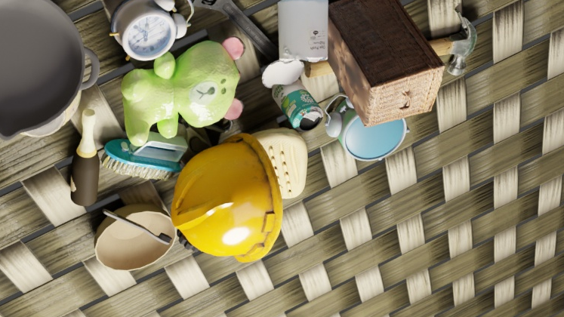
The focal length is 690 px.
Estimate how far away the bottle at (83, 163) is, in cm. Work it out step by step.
Edge pixels: (90, 109), (81, 206)
Real span across the view ≈ 15.7 cm
Span in the image = √((90 − 81)² + (206 − 109)²) = 97 px
Depth = focal length × real span ÷ span in the image = 690 × 15.7 ÷ 97 = 111.7 cm
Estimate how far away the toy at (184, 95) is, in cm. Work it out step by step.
Edge pixels: (123, 108), (239, 74)
Real span across the view ≈ 18.6 cm
Span in the image = √((239 − 123)² + (108 − 74)²) = 121 px
Depth = focal length × real span ÷ span in the image = 690 × 18.6 ÷ 121 = 106.1 cm
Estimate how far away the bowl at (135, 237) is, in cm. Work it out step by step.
Edge pixels: (95, 237), (177, 237)
Real span across the view ≈ 14.9 cm
Span in the image = 177 − 95 = 82 px
Depth = focal length × real span ÷ span in the image = 690 × 14.9 ÷ 82 = 125.4 cm
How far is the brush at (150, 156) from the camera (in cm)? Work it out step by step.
Edge pixels: (104, 148), (182, 158)
Real span across the view ≈ 13.0 cm
Span in the image = √((182 − 104)² + (158 − 148)²) = 79 px
Depth = focal length × real span ÷ span in the image = 690 × 13.0 ÷ 79 = 113.5 cm
